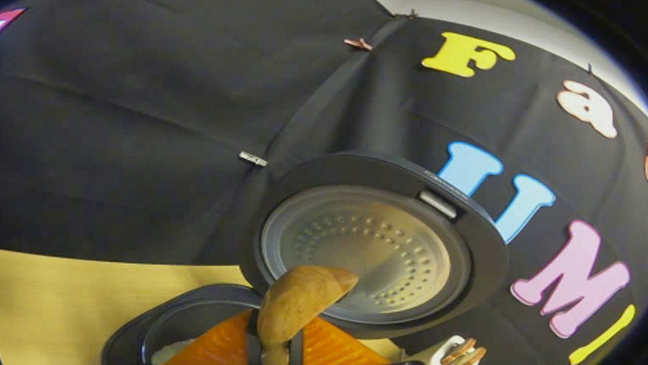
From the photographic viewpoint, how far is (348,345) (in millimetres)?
90

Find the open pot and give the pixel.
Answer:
(179,322)

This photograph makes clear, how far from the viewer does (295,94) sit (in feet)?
2.563

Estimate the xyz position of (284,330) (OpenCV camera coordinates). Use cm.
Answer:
(-1.5, 7.3, 9.4)

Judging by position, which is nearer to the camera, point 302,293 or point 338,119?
point 302,293

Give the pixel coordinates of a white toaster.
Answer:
(457,357)

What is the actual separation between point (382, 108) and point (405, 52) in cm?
30.7

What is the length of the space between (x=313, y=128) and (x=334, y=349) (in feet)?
2.467

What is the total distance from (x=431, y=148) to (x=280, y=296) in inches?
28.68

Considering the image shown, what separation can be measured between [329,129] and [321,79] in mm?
209

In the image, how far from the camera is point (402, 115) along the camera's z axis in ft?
2.495

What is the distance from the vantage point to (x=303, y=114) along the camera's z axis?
78.6 centimetres

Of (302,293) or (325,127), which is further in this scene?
(325,127)

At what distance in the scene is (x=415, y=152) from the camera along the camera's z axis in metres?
0.743

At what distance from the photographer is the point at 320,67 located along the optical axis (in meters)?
0.775

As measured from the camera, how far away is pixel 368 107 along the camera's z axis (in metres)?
0.769

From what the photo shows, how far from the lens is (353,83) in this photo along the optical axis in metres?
0.779

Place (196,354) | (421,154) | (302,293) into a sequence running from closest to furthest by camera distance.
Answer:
(196,354) < (302,293) < (421,154)

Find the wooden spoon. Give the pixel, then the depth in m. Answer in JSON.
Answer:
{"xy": [298, 300], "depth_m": 0.104}

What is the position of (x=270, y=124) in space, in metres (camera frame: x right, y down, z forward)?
(-0.162, -0.214, 0.782)
